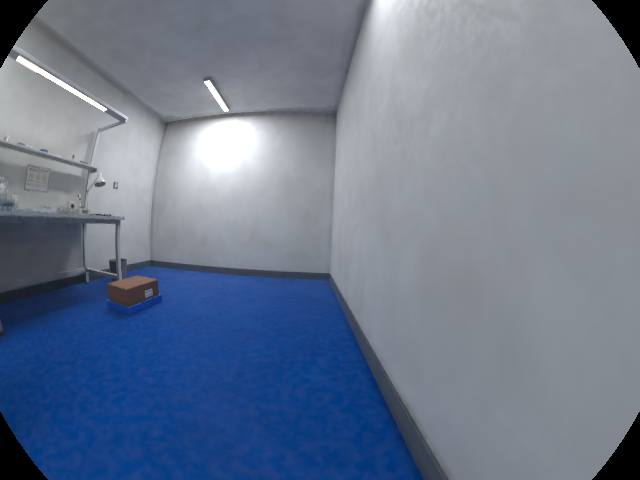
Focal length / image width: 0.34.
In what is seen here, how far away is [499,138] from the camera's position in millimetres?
287

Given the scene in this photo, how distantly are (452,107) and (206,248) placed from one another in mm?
3256

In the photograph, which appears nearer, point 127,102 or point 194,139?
point 127,102

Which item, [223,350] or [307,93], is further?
[307,93]

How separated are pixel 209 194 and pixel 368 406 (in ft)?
10.403

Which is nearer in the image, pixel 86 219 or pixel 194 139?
pixel 86 219

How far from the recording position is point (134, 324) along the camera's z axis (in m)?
1.032

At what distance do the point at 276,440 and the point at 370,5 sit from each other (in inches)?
97.90

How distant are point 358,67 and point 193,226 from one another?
9.691 ft

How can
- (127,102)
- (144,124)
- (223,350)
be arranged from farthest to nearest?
(144,124) → (127,102) → (223,350)

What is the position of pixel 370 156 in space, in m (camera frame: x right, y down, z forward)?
(0.301, -0.497, 1.215)

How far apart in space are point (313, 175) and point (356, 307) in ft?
6.917

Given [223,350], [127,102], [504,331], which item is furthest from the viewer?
[127,102]

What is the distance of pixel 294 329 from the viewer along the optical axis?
1408 millimetres

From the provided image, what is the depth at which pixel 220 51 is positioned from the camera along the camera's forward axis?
148.4 centimetres

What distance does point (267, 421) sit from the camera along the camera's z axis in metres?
0.573

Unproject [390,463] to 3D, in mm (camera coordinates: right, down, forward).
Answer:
(212, 671, 384)

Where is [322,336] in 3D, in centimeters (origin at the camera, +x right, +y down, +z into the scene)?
(1.6, 62.6, 132.5)

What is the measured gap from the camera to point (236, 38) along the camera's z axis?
1341mm

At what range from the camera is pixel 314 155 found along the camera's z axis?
2.974 metres

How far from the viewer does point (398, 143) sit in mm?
798

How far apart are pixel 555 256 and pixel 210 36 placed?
8.557 ft

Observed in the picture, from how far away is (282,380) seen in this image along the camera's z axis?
0.839m
